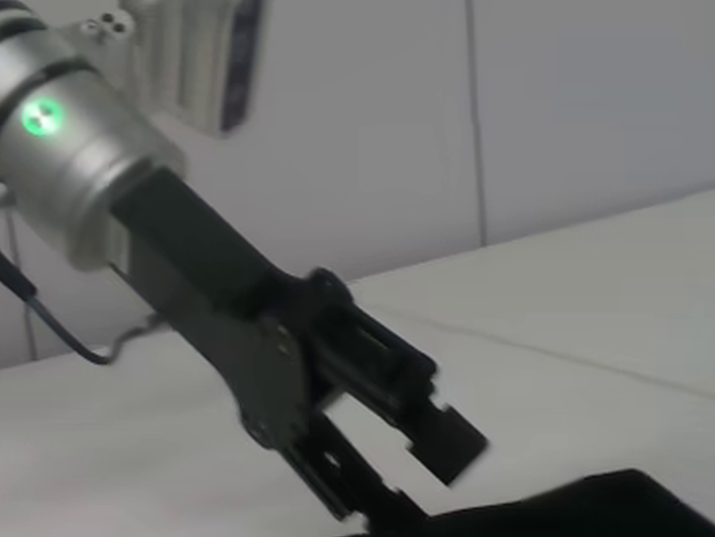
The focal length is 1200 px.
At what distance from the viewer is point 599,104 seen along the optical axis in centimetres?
109.1

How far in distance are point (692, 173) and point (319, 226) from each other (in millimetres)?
404

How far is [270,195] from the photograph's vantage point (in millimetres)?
941

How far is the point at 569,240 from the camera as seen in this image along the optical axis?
1.037m

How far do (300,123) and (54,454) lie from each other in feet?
1.304

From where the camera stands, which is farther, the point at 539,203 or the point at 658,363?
the point at 539,203

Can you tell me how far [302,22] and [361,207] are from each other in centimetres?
15.4

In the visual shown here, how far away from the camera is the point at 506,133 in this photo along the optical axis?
3.428ft

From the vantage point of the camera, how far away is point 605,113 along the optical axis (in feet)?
3.600

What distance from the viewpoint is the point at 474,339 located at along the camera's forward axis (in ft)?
2.512

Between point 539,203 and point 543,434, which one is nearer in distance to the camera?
point 543,434

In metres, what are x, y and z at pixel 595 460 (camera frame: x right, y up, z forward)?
(0.108, -0.088, 0.547)

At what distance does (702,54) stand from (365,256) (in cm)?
39.1

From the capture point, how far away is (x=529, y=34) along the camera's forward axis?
103.8 centimetres

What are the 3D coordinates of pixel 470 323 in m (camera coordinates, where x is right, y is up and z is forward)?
(0.076, -0.037, 0.805)

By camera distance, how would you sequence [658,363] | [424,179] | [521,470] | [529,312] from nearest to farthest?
[521,470] → [658,363] → [529,312] → [424,179]

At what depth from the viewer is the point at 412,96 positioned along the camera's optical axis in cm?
98.9

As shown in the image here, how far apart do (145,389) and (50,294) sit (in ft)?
0.588

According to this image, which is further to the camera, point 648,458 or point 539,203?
point 539,203

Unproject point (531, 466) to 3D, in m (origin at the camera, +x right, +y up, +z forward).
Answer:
(0.079, -0.090, 0.546)

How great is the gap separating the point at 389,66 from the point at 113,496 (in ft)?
1.686

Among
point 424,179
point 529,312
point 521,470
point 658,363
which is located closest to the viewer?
point 521,470

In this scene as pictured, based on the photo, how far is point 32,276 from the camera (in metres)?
0.858
